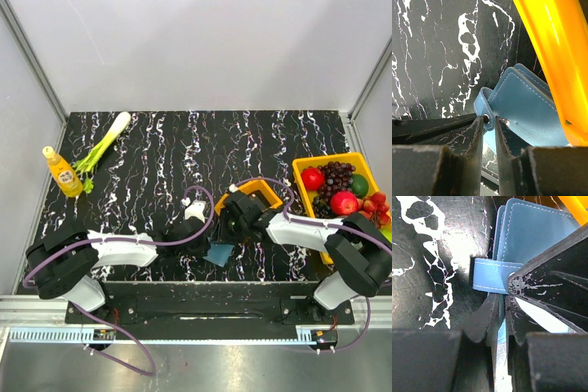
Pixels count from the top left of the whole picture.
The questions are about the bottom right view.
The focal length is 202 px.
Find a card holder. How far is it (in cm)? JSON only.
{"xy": [537, 227], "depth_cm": 14.4}
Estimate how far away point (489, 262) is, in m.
0.137
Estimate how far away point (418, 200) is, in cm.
13.3
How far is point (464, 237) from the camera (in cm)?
14.7
